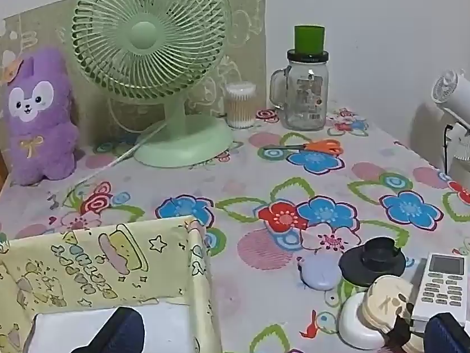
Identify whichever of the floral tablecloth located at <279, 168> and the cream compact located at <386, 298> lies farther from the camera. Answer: The floral tablecloth, by depth.
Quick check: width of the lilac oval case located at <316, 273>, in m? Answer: It's about 0.039 meters across.
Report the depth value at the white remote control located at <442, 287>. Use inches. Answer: I'd estimate 10.7 inches.
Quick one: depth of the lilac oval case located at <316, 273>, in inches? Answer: About 12.9 inches.
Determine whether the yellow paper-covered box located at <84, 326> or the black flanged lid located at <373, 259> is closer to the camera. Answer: The yellow paper-covered box is the nearer one.
